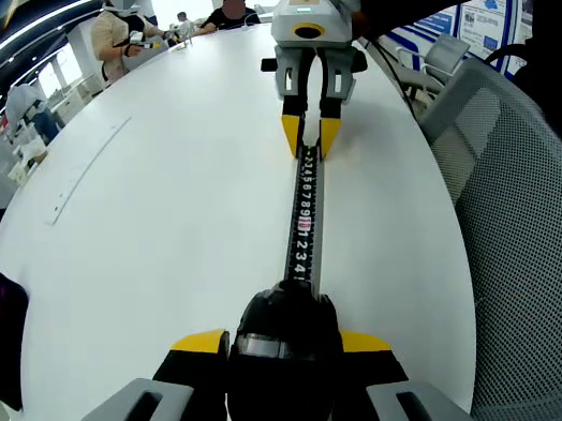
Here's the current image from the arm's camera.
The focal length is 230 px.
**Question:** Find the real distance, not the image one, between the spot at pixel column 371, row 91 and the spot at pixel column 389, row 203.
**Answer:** ~28.6 cm

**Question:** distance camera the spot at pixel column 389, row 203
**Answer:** The spot at pixel column 389, row 203 sits about 21.6 cm away.

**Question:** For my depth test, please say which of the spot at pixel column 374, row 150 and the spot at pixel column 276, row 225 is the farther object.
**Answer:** The spot at pixel column 374, row 150 is more distant.

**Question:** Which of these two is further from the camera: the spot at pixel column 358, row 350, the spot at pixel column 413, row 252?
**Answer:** The spot at pixel column 413, row 252 is farther.

